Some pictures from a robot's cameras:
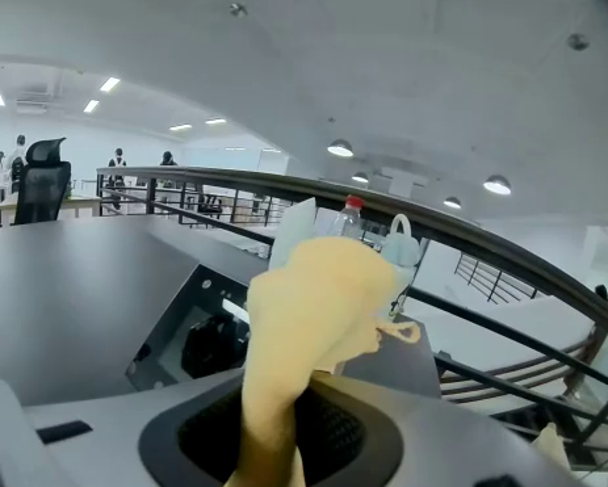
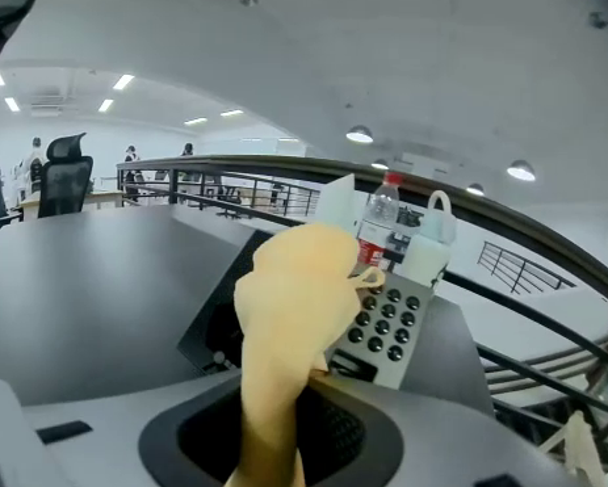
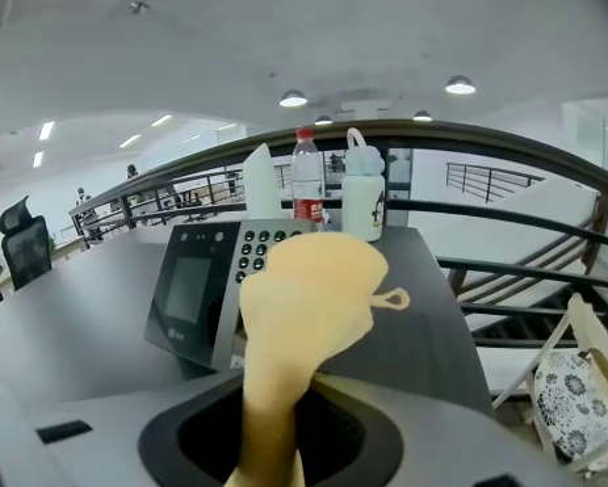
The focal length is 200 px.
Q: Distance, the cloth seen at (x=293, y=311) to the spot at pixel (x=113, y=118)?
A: They're about 8.1 m apart.
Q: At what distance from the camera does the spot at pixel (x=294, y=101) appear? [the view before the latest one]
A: Looks like 4.2 m.
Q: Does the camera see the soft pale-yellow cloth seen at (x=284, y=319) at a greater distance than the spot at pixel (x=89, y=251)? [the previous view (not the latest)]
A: no
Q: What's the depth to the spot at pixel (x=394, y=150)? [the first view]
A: 5.8 m, roughly.
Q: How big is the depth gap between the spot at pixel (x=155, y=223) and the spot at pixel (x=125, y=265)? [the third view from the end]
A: Just about 0.4 m.
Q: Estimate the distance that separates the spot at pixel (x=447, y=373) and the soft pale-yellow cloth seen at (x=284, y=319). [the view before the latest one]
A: Looks like 0.3 m.
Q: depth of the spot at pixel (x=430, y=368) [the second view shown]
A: 0.2 m from the camera.
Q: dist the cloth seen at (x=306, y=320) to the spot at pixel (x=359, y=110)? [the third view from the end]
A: I'd say 5.6 m.
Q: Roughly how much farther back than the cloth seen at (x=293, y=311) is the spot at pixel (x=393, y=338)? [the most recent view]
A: I'd say 0.1 m.
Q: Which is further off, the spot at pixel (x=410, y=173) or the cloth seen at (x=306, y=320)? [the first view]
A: The spot at pixel (x=410, y=173) is further away.
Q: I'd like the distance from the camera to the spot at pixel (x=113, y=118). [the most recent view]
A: Looks like 4.1 m.
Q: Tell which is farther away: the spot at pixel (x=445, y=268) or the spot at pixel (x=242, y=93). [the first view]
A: That would be the spot at pixel (x=445, y=268).
